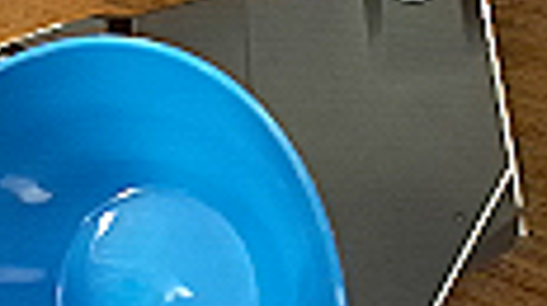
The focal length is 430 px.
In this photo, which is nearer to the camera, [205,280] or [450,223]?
[205,280]

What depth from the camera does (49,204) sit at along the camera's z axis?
0.580 feet

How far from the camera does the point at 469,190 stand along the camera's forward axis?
1.161ft

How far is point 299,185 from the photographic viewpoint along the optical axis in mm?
122

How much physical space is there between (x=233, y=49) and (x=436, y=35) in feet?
0.69

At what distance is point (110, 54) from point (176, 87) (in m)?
0.03

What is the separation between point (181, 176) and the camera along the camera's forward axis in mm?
180

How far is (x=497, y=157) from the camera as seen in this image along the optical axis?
1.159 feet

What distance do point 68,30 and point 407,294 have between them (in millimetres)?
537

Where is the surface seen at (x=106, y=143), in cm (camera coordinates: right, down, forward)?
(-7.0, -0.4, 17.4)

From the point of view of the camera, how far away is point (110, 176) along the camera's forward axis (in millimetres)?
184

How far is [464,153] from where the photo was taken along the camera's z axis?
36.3 cm

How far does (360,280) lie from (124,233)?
0.798 ft

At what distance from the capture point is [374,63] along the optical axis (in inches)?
15.71

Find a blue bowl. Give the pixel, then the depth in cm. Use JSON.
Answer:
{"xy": [91, 242], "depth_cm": 18.3}

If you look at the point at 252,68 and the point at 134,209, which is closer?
the point at 134,209

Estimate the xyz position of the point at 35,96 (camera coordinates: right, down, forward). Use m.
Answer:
(-0.088, -0.021, 0.153)

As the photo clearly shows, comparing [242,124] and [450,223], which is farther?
[450,223]
